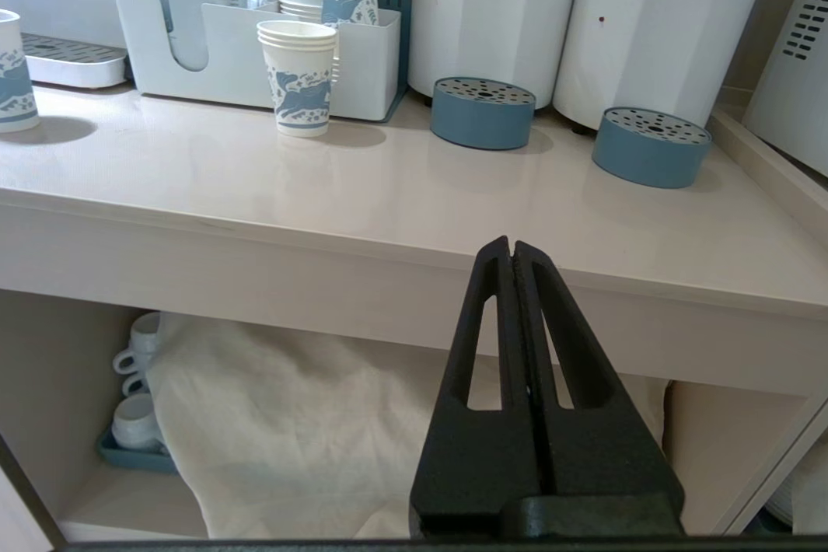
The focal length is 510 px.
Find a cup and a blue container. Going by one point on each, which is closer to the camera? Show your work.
Cup: at (2, 98), depth: about 43.9 cm
Blue container: at (651, 146), depth: about 52.1 cm
Compare the depths: 43.9 < 52.1
Closer: cup
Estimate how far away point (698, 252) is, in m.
0.428
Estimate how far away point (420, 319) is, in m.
0.419
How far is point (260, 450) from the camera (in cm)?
67.3
